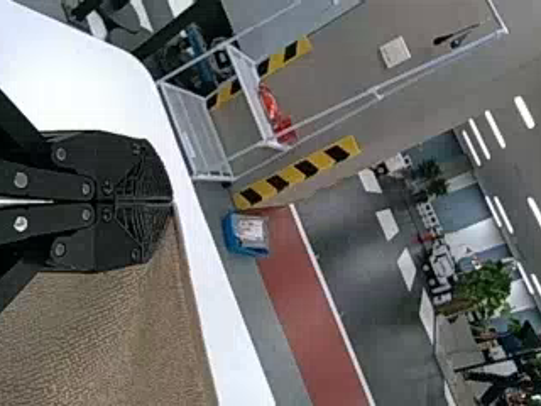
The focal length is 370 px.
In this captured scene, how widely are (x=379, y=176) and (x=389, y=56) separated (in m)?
7.26

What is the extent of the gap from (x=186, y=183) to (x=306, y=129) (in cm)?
155.5

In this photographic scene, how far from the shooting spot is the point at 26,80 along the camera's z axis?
1.065 feet

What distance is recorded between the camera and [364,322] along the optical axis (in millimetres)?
3493

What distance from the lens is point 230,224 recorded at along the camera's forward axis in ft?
6.49

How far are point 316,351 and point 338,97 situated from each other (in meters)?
1.61

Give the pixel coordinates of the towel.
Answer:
(95, 337)

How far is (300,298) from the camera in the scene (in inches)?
99.02

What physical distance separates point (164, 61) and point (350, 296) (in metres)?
2.54

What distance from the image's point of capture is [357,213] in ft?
16.72

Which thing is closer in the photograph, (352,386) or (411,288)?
(352,386)

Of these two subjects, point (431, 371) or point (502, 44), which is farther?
point (431, 371)

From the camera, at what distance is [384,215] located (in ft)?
23.17

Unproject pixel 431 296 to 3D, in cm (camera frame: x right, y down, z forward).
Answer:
(370.9, 215.5, 815.9)

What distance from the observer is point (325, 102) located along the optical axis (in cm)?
194.1

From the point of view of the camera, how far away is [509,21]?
155.5 cm

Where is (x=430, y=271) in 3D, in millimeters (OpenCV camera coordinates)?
(3960, 1696, 8808)

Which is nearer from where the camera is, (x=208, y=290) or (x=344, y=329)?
(x=208, y=290)
